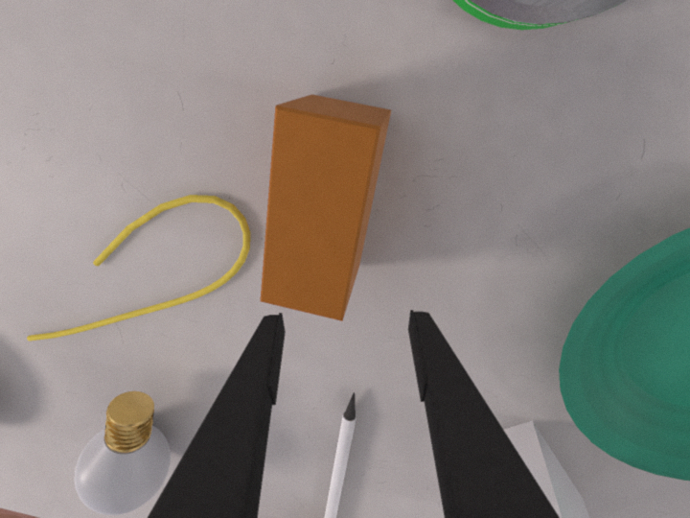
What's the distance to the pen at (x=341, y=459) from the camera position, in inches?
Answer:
~10.1 inches
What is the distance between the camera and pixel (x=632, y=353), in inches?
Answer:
~7.6 inches
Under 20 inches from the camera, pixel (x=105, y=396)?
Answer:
yes
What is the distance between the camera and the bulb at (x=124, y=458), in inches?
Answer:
~9.5 inches
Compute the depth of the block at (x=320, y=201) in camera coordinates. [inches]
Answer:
~5.5 inches
